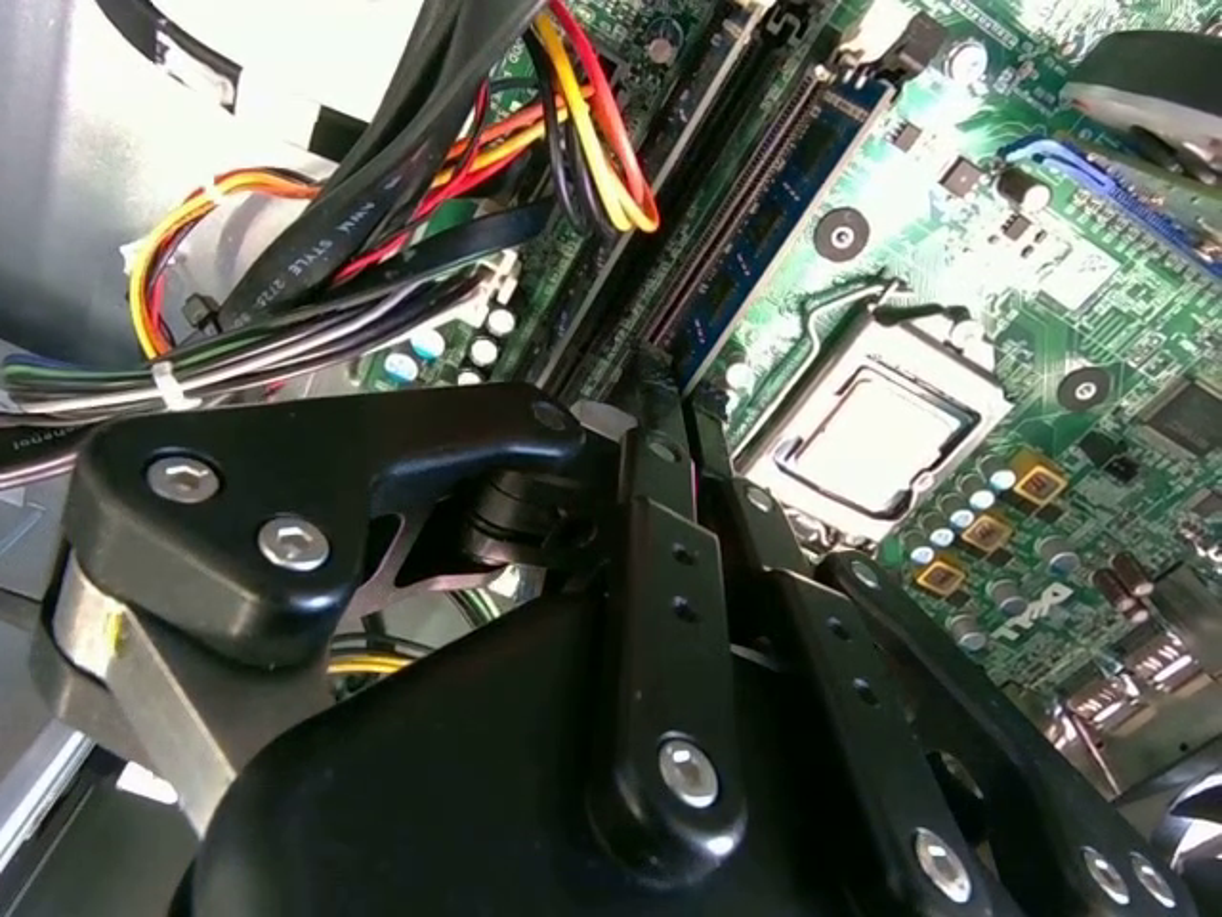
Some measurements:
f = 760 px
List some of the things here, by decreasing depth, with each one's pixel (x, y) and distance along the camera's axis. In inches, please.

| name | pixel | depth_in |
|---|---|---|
| green motherboard | [1106, 339] | 6.9 |
| blue RAM stick | [837, 121] | 5.5 |
| black sleeved cable | [466, 243] | 4.7 |
| black sleeved cable | [545, 71] | 3.8 |
| black sleeved cable | [401, 102] | 3.7 |
| black sleeved cable | [453, 48] | 3.4 |

